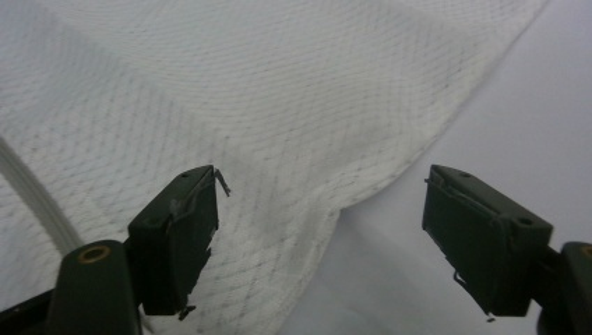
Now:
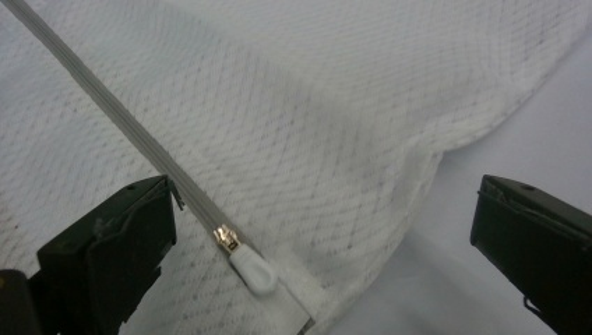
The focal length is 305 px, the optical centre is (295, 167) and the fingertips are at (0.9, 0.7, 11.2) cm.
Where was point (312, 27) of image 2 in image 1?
[233, 58]
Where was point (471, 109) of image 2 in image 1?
[376, 157]
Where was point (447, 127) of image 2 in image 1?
[351, 178]
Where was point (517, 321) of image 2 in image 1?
out of view
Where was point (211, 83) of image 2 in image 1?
[111, 121]
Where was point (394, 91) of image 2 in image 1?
[300, 139]
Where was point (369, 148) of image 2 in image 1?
[271, 201]
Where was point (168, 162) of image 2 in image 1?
[55, 214]
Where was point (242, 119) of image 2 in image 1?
[143, 164]
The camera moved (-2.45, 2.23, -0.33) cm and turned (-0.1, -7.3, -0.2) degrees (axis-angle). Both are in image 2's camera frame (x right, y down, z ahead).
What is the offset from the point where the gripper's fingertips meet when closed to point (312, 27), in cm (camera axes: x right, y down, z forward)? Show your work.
Match in image 1: (233, 58)
Lens distortion: small
With the camera's turn undone = (233, 58) rotated by (0.1, 7.3, 0.2) degrees = (273, 59)
Shift in x = 273 - 312 = -39 px
Pixels from centre = 273 - 295 = -22 px
Depth = (focal length · move right - pixels from centre · move ahead) / shift = (305 · (-2.45) - (-22) · (-0.33)) / (-39) = (-747.25 - 7.26) / (-39) = -754.51 / (-39) = 19.3 cm
Right of the camera = (x - centre x) · depth / focal length = (312 - 295) · 19.3 / 305 = 1.1 cm
Down from the camera = (y - centre y) · depth / focal length = (27 - 167) · 19.3 / 305 = -8.9 cm
Offset = (right, down, depth) - fingertips = (1.1, -8.9, 19.3) - (0.9, 0.7, 11.2) = (0.2, -9.6, 8.1) cm
Between the fingers? no
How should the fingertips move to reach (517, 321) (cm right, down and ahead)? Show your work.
Match in image 1: out of view, so can't triangulate
Estimated depth ≈ 11.8 cm
Right of the camera ≈ 8.7 cm
Down from the camera ≈ 6.1 cm
Offset = (right, down, depth) - fingertips = (8.7, 6.1, 11.8) - (0.9, 0.7, 11.2) = (7.8, 5.4, 0.6) cm
Between the fingers? no
